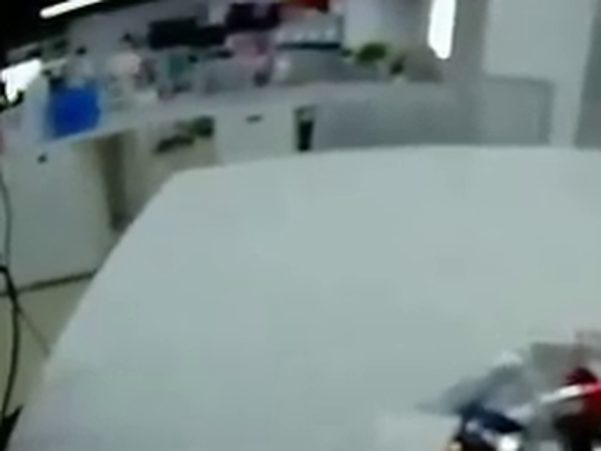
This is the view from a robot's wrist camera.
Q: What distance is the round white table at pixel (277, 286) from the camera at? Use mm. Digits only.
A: 533
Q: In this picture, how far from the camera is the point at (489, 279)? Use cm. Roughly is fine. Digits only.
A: 50
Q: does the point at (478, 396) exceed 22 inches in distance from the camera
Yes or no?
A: No.
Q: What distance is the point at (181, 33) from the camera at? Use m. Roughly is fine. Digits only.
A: 4.95
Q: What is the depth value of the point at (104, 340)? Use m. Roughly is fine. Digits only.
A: 0.48
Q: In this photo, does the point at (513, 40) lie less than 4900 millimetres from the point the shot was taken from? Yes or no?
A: Yes.
